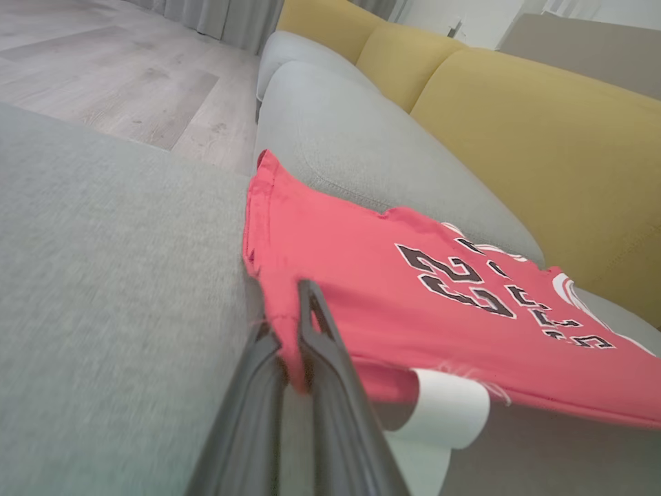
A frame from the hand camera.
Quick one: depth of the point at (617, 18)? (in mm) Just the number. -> 1443
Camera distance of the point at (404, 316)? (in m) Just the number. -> 0.194
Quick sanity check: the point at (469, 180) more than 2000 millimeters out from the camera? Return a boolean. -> false
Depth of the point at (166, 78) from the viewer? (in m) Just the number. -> 1.589
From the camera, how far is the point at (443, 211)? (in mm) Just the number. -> 599
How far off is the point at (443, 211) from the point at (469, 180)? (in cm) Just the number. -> 25.9
